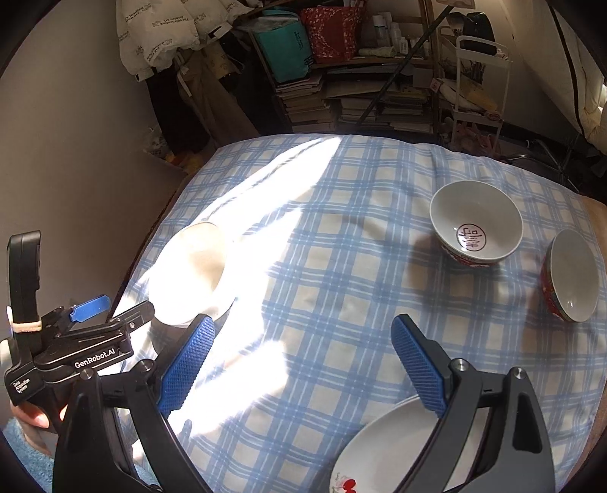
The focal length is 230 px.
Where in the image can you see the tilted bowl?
[571,277]

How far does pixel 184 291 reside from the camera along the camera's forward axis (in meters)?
0.306

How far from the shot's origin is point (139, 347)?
293mm

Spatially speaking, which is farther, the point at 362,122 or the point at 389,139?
the point at 362,122

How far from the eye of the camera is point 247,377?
23.5cm

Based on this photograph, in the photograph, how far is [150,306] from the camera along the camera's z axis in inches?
7.17

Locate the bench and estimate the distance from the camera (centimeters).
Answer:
(342,303), 24.5 centimeters

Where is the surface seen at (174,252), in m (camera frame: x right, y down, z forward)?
(-0.180, 0.001, 0.294)

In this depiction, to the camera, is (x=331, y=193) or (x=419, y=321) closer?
(x=419, y=321)

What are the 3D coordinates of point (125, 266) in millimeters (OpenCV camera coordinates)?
(-919, 75, 962)

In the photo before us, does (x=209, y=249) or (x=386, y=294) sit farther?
(x=209, y=249)

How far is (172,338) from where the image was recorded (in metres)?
0.284

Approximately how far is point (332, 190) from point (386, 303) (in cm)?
17.9

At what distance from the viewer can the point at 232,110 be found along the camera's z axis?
0.871 meters

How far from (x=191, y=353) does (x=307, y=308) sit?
0.178 meters

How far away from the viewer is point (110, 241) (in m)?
0.860

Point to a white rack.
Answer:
(478, 87)

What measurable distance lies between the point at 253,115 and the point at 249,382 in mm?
1069

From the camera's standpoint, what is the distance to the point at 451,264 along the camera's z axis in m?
0.227

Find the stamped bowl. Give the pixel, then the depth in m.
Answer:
[476,228], 0.231 m

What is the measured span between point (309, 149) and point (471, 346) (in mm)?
390
